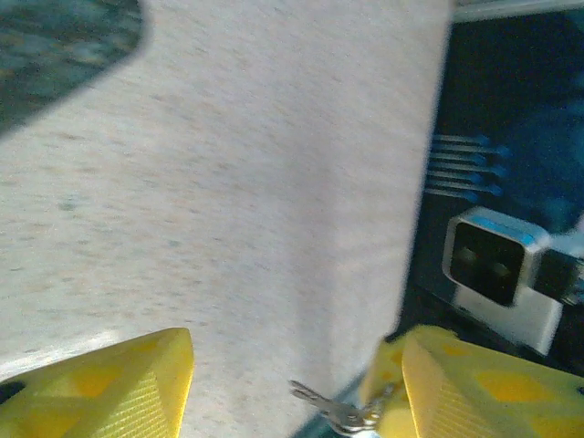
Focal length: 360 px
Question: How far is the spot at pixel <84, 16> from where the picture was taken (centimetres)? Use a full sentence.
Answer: Relative to the camera, the spot at pixel <84, 16> sits at a depth of 16.9 centimetres.

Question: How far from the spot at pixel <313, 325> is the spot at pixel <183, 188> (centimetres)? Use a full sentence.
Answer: In the real scene, the spot at pixel <183, 188> and the spot at pixel <313, 325> are separated by 26.0 centimetres, point to point.

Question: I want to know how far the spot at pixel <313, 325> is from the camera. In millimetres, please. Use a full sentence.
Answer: From the viewpoint of this photo, the spot at pixel <313, 325> is 426 millimetres away.

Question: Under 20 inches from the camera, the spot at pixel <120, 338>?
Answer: Yes.

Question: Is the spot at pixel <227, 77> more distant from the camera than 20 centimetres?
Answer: Yes.

